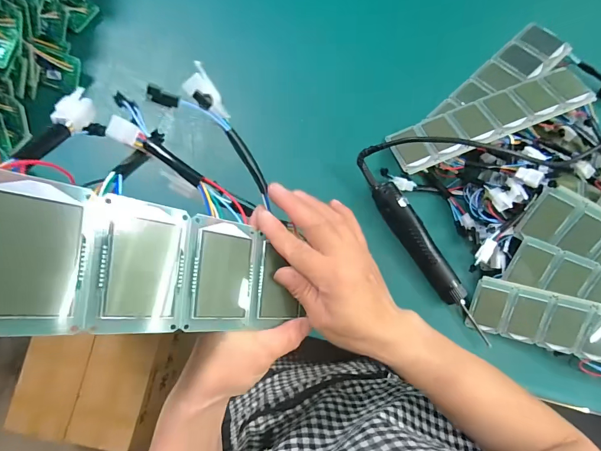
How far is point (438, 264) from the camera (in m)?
0.471
